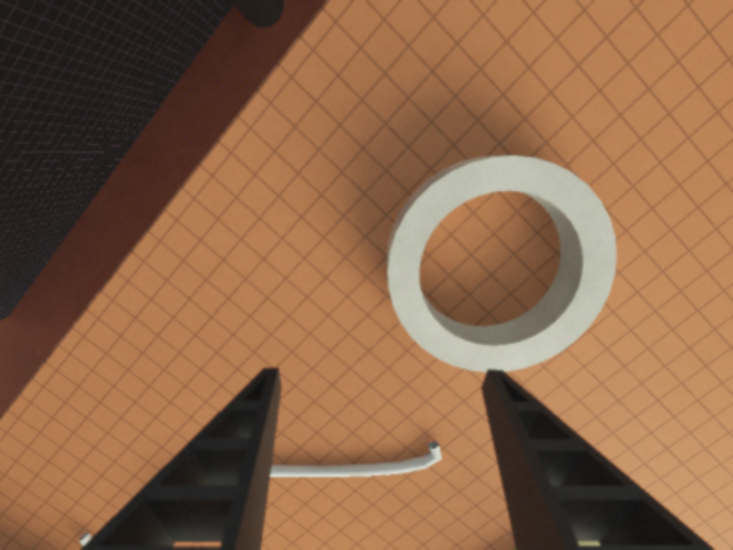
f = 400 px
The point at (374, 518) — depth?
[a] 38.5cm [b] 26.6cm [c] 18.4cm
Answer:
[b] 26.6cm
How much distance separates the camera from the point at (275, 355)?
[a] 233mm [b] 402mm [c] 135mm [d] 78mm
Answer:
[a] 233mm
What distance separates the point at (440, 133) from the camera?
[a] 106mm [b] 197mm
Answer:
[b] 197mm
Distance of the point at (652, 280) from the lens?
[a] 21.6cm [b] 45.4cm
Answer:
[a] 21.6cm
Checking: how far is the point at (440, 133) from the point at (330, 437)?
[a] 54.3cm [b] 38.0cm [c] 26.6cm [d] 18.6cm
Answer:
[d] 18.6cm
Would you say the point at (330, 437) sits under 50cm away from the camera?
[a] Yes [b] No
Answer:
[a] Yes
